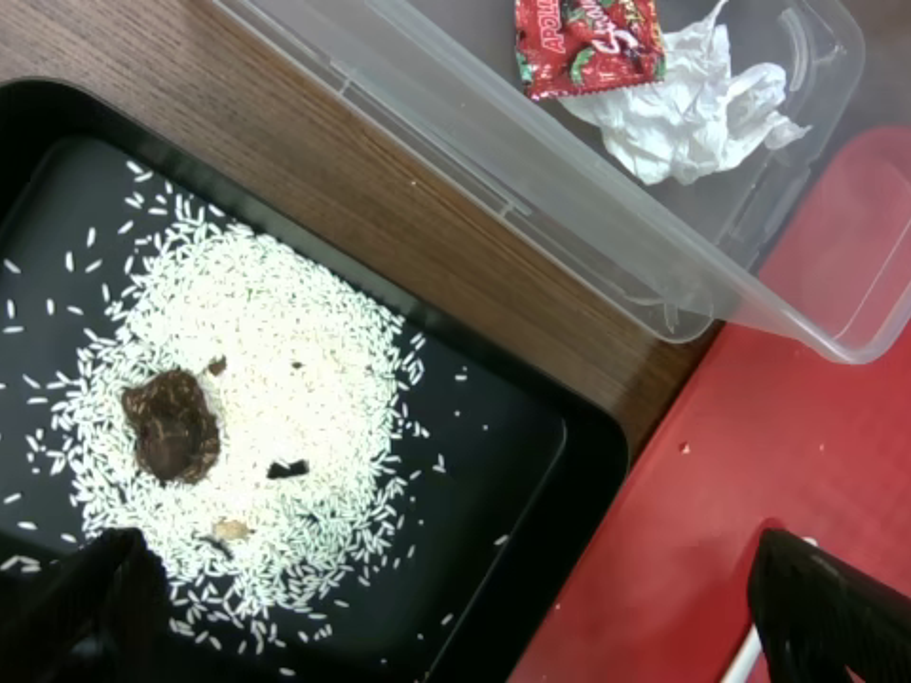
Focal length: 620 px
Question: What's the left-right separation from the fingertips to the black tray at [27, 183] (inches)? Use a full sentence.
Answer: Relative to the jaws, the side-to-side position of the black tray is 6.0 inches left.

Question: To center the gripper on the tissue, go left or right? Use a full sentence.
Answer: Horizontally, the tissue is offset from the gripper to the right.

Question: Find the distance between the black tray and the camera. Answer in inches. Use a full sentence.
Answer: The camera depth at the black tray is 8.6 inches.

Question: I need the approach-axis distance from the fingertips to the tissue. Answer in inches. Use a full sentence.
Answer: The remaining forward travel before the fingers are even with the tissue is 7.4 inches.

Question: Vertical offset of the tissue w.r.t. gripper axis, tool frame. Answer in inches. Use a full sentence.
Answer: The up/down offset of the tissue from the tool axis, in the tool frame, is 1.7 inches up.

